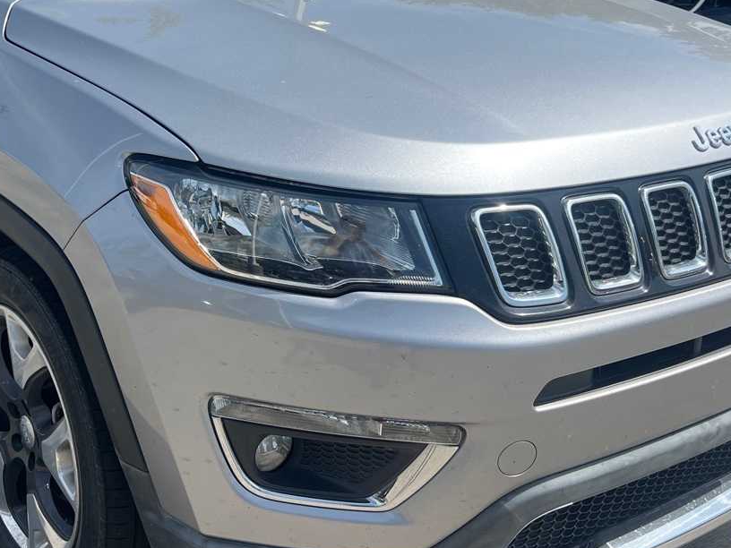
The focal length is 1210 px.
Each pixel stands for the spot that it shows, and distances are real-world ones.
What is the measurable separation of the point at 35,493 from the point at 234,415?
2.71 ft

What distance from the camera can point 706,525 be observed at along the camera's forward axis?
8.10 feet

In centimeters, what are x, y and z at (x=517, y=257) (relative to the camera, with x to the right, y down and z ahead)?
(26, -3, 210)

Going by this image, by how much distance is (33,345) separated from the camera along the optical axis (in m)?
2.53

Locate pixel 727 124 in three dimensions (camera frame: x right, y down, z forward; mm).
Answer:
(703, -294, 2419)

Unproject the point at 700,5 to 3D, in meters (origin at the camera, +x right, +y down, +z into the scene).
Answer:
(1.70, -1.37, 6.28)

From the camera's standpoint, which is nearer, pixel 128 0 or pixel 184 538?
pixel 184 538

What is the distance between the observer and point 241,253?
2067 mm

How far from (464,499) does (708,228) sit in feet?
2.26

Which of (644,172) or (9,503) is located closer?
(644,172)

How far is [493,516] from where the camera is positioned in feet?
7.01

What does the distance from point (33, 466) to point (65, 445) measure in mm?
222

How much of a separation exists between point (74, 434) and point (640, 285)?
1119 mm

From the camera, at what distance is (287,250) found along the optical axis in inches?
81.2

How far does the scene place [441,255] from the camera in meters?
2.06

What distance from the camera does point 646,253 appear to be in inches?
87.3

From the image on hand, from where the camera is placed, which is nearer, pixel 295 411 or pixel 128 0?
pixel 295 411

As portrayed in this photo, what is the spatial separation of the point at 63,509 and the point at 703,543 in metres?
1.57

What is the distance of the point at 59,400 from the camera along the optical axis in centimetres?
251

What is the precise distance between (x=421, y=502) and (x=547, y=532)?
1.03 feet

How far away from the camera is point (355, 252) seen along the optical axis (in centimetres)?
206
